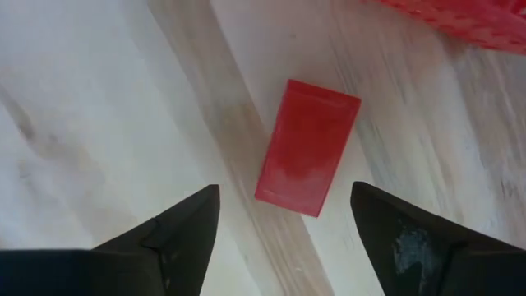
Input: how far ahead along the gripper direction is the flat red rectangle
Give it in mm. Use a full sentence.
Output: To be level with the flat red rectangle, the gripper must still advance 19 mm.
Input: Compute the up-down displacement of the flat red rectangle from the gripper's pointing axis in the tool frame. Give it in mm. Use a full sentence.
Output: In the wrist view, the vertical jog that puts the tool tip in line with the flat red rectangle is 15 mm up.
